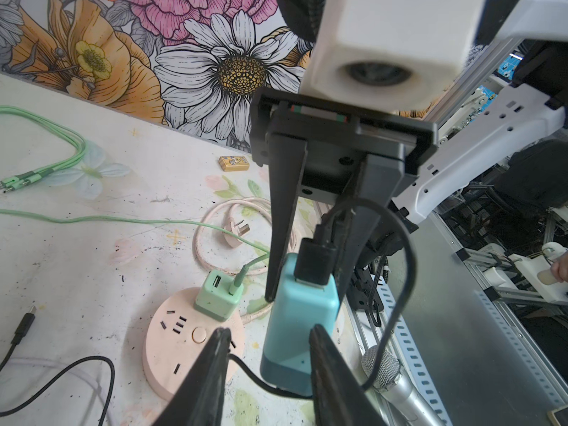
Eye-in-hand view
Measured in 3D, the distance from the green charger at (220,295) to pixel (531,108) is 413 mm.
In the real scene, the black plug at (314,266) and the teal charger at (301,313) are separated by 18 mm, point to point.
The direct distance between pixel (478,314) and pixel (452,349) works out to 188 mm.
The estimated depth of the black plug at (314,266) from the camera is 102 mm.
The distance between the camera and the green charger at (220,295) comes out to 239 mm.
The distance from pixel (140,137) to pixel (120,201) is 154 mm.
